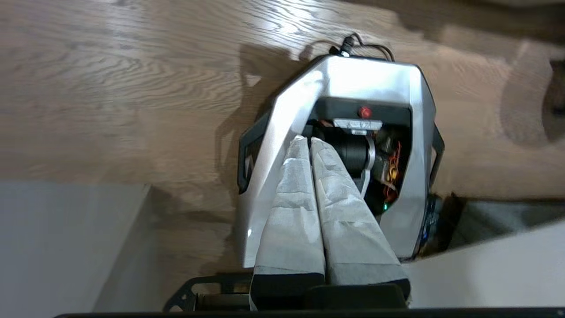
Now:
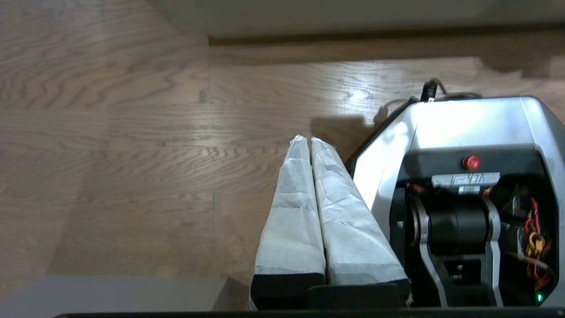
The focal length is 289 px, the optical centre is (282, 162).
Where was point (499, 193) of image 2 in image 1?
[379, 134]
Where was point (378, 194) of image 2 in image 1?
[291, 129]
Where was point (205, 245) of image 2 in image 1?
[127, 157]
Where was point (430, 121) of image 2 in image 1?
[342, 74]
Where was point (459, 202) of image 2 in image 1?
[351, 138]
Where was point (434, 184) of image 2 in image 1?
[335, 125]
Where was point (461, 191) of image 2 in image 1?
[353, 132]
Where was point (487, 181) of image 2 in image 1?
[373, 128]
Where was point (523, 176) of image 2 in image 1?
[397, 125]
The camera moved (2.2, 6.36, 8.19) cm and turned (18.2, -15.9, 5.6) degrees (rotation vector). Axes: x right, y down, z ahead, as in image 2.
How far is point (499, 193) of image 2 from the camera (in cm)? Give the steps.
In image 1: (379, 134)
Lens distortion: small
Corrected for the turn = (379, 134) rotated by (-18.2, 15.9, -5.6) degrees = (484, 215)
Disparity in y = 215 - 193 = 22 px
Pixels from centre = 215 - 162 = 53 px
Depth = (focal length × move down - pixels from centre × move ahead) / disparity = (289 × 6.36 - 53 × 8.19) / 22 = (1838.04 - 434.07) / 22 = 1403.97 / 22 = 63.8 cm
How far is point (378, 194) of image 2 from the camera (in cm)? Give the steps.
In image 1: (291, 129)
Lens distortion: small
Corrected for the turn = (291, 129) rotated by (-18.2, 15.9, -5.6) degrees = (377, 218)
Disparity in y = 218 - 194 = 24 px
Pixels from centre = 218 - 162 = 56 px
Depth = (focal length × move down - pixels from centre × move ahead) / disparity = (289 × 6.36 - 56 × 8.19) / 24 = (1838.04 - 458.64) / 24 = 1379.4 / 24 = 57.5 cm
